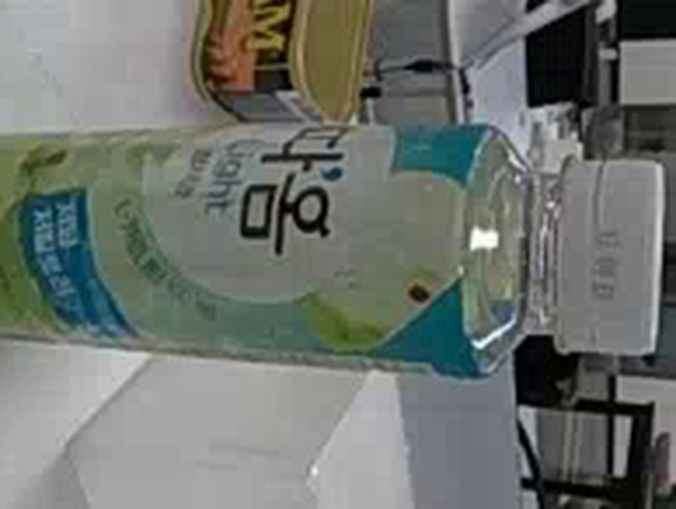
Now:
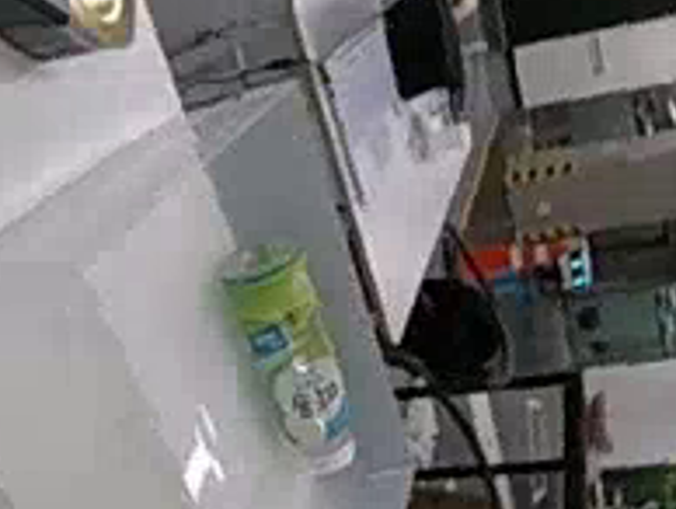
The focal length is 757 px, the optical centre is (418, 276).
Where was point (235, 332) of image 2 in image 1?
hidden
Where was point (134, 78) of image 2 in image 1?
hidden
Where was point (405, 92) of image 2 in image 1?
[533, 102]
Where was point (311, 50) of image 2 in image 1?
[457, 56]
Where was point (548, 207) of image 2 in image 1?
hidden
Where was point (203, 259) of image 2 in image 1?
hidden
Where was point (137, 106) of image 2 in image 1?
hidden
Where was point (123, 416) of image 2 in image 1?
out of view
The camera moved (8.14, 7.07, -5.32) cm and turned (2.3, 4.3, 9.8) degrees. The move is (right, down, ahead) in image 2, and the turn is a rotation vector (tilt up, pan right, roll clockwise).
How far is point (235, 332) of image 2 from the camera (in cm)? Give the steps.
In image 1: hidden, so can't triangulate
Depth by eye ≈ 53.0 cm
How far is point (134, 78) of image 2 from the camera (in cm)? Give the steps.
In image 1: hidden, so can't triangulate
Depth by eye ≈ 46.1 cm
